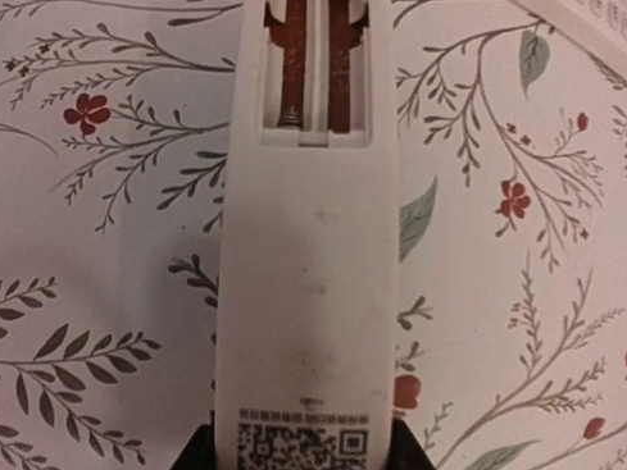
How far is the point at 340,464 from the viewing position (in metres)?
0.08

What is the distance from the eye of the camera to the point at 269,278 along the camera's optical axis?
0.269 feet

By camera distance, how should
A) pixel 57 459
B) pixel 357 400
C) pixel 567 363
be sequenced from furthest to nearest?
pixel 567 363 > pixel 57 459 > pixel 357 400

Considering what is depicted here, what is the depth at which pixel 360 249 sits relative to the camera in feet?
0.27

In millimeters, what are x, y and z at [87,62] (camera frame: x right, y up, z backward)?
(-75, 57, -124)

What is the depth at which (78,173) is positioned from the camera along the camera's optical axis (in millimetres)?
119

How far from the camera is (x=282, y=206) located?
0.08m

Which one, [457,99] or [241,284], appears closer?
[241,284]

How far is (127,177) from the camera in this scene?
0.12m

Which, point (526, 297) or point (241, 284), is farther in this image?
point (526, 297)

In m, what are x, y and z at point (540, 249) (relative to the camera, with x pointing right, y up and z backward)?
(0.078, -0.005, -0.137)

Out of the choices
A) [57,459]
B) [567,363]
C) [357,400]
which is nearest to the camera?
[357,400]

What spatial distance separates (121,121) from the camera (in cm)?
12.3

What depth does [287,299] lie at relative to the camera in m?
0.08

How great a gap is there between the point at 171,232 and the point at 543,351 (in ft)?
0.41

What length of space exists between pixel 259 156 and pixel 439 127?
77 mm

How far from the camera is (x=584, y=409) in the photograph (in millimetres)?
132

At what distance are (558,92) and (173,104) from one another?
0.14 metres

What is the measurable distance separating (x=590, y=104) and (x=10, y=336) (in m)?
0.23

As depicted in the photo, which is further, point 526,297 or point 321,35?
point 526,297

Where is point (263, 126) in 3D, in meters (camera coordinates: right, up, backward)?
(-0.010, 0.023, -0.088)

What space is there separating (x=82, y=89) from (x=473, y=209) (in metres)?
0.13

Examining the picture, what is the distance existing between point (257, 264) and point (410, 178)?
0.07 m
